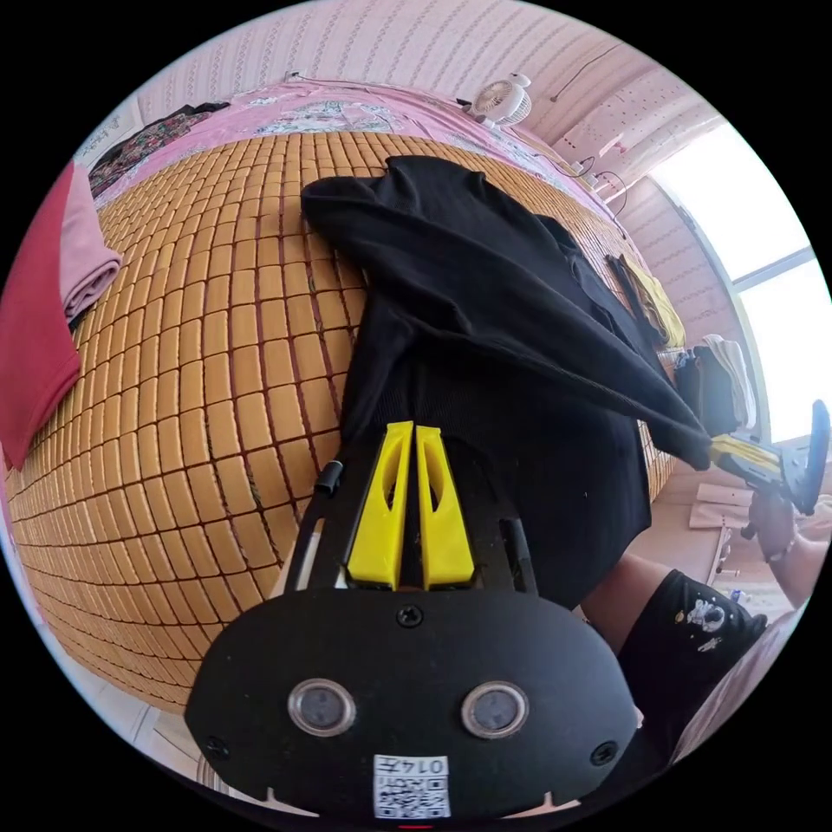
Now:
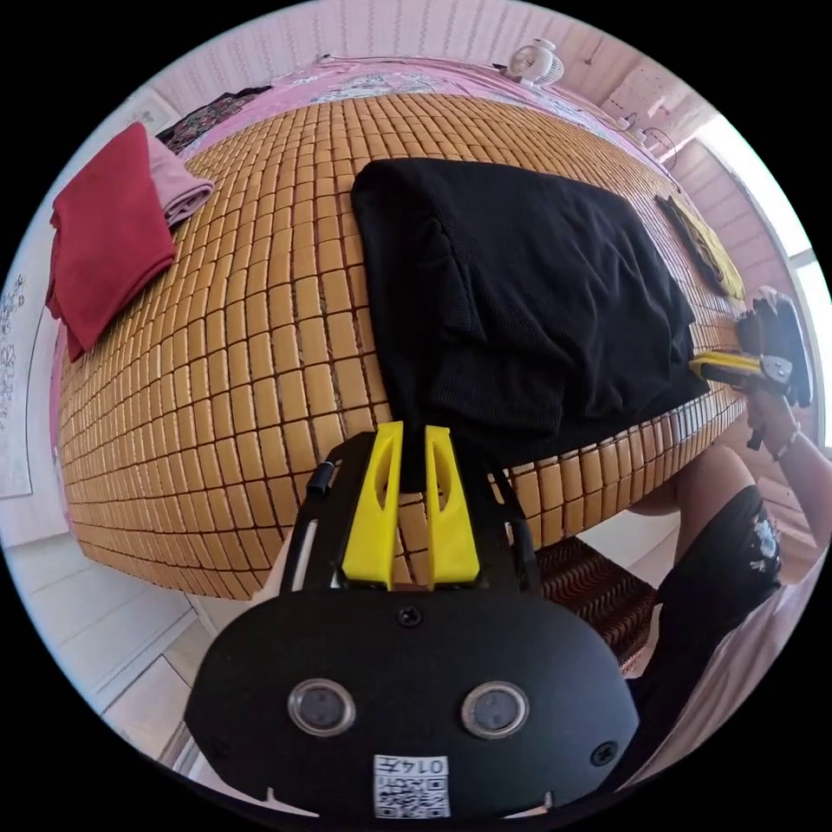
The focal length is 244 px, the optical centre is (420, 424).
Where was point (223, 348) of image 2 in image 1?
[155, 534]
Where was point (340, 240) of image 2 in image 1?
[264, 393]
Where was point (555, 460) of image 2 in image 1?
hidden
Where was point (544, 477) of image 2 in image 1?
hidden
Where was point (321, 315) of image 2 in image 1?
[259, 511]
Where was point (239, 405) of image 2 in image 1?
[195, 601]
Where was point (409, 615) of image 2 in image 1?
on the gripper
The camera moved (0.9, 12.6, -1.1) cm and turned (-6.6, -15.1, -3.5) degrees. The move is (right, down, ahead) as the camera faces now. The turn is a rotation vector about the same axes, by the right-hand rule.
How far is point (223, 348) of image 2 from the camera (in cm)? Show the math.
In image 1: (155, 534)
Lens distortion: too large to triangulate
Depth ~ 17.4 cm
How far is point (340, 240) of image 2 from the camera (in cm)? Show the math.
In image 1: (264, 393)
Lens distortion: too large to triangulate
Depth ~ 18.4 cm
